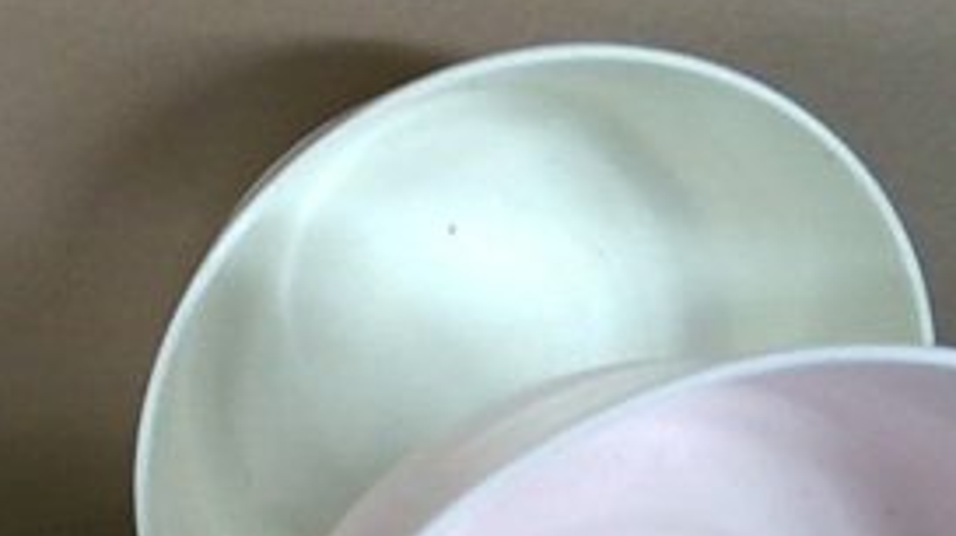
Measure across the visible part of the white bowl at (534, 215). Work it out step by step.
Physical span ≈ 11.0 cm
Edge pixels: (139, 489), (824, 129)
Span in the image = √((824 − 139)² + (489 − 129)²) = 774 px
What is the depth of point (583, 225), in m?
0.219
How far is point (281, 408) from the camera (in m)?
0.219
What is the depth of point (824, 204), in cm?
20.1
